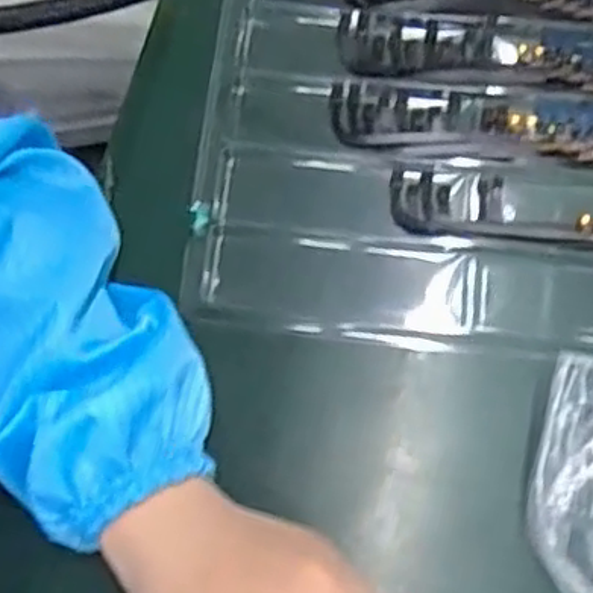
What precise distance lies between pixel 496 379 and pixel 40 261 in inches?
8.35

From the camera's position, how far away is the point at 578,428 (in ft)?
1.277

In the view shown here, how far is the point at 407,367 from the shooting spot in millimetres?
425

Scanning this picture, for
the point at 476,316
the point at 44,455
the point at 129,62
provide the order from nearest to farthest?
the point at 44,455 < the point at 476,316 < the point at 129,62

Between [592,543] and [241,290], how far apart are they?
7.66 inches

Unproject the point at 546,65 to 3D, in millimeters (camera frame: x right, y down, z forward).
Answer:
(129, -119, 463)

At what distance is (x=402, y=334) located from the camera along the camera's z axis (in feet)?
1.401

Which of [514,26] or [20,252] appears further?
[514,26]

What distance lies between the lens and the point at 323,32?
47.8cm

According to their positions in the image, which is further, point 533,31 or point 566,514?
point 533,31

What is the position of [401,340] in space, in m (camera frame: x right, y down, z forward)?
(0.050, 0.021, 0.427)

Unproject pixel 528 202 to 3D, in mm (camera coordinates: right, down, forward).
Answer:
(114, -46, 441)

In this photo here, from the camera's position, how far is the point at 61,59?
2.364 feet

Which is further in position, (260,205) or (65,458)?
(260,205)

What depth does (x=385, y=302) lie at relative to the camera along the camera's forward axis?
430mm

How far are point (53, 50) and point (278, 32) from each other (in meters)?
0.307

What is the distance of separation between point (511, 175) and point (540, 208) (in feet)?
0.073

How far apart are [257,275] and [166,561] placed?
6.04 inches

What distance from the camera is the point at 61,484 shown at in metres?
0.350

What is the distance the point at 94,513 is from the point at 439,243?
200mm

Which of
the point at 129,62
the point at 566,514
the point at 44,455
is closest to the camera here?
the point at 44,455

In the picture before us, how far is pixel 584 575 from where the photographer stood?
381mm

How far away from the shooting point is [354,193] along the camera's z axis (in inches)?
17.70
